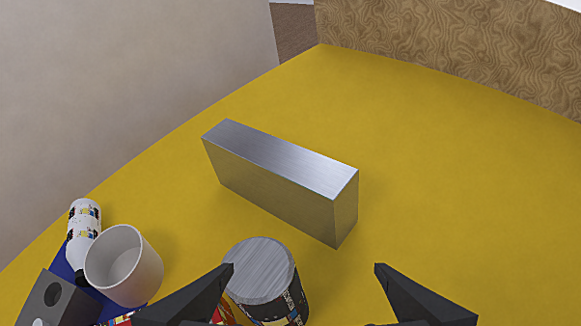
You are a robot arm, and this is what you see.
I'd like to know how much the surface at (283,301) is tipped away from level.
90 degrees

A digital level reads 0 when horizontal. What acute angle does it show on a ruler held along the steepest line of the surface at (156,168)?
0 degrees

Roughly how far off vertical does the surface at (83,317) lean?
0 degrees

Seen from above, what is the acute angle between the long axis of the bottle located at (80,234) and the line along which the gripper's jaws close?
61 degrees

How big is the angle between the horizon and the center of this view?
42 degrees

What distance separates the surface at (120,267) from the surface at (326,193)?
328mm

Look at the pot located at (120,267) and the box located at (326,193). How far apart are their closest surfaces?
155mm

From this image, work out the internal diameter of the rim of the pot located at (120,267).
97mm

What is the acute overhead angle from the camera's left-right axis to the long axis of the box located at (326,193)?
39 degrees

